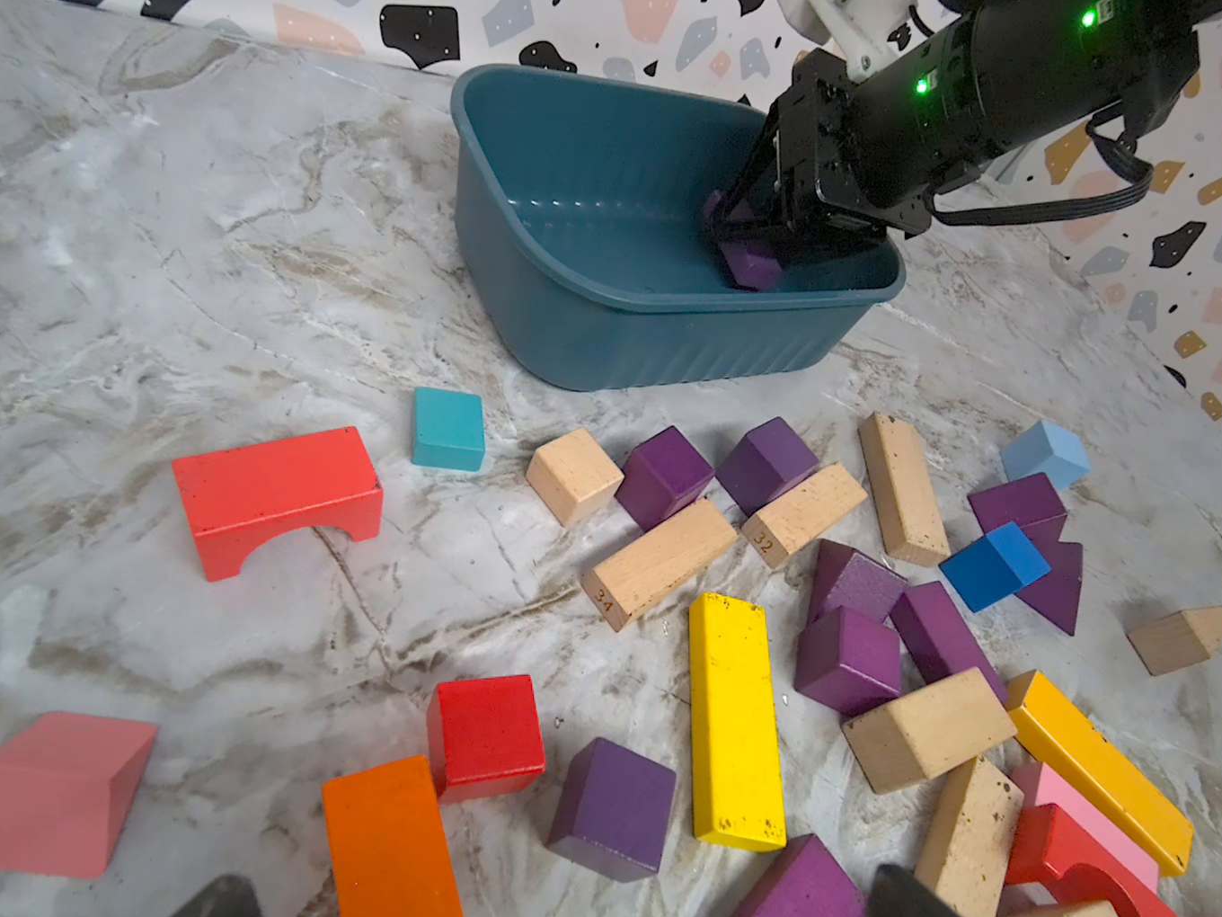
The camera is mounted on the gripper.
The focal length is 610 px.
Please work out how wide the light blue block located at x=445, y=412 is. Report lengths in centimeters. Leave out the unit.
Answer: 3
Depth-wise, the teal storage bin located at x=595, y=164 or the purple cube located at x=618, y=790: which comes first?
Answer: purple cube
